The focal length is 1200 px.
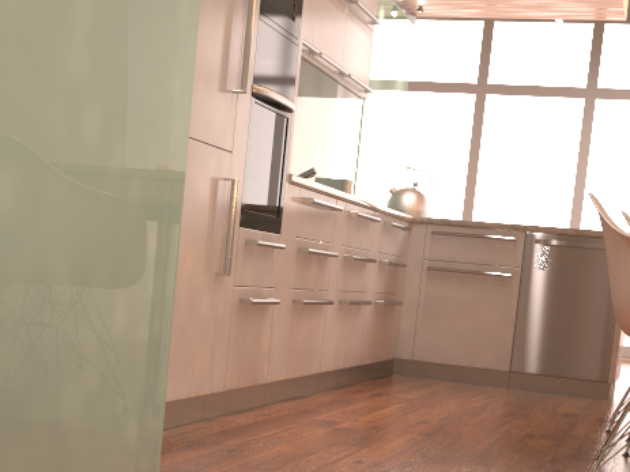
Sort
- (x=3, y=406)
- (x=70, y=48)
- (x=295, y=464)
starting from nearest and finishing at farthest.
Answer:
(x=3, y=406) < (x=70, y=48) < (x=295, y=464)

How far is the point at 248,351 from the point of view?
172 inches

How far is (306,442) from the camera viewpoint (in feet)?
12.2

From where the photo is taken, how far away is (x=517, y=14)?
951 centimetres

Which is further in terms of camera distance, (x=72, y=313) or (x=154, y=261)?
(x=154, y=261)

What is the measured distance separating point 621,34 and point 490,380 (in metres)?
5.90

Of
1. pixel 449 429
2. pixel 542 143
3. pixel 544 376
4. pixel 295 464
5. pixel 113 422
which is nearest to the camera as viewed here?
pixel 113 422

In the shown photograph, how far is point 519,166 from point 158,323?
10675 millimetres

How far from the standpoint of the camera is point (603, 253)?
6.57 metres

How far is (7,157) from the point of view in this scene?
1060mm

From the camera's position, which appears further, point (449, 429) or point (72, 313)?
point (449, 429)

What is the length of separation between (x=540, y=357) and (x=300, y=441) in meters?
3.15

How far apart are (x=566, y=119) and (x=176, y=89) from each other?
10683 mm

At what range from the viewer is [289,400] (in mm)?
4906

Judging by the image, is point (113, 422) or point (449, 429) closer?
point (113, 422)

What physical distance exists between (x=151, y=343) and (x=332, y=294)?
4028 millimetres

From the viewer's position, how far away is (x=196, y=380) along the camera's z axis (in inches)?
153

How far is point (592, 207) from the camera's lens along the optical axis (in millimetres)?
11632

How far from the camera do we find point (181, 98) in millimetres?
1424

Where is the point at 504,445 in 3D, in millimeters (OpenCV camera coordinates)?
(655, 726, 4157)

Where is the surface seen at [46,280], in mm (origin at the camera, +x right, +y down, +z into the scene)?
(-257, 42, 1141)

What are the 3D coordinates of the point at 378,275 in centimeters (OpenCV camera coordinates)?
(33, 21, 624)

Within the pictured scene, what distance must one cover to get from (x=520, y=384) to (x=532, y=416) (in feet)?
4.72
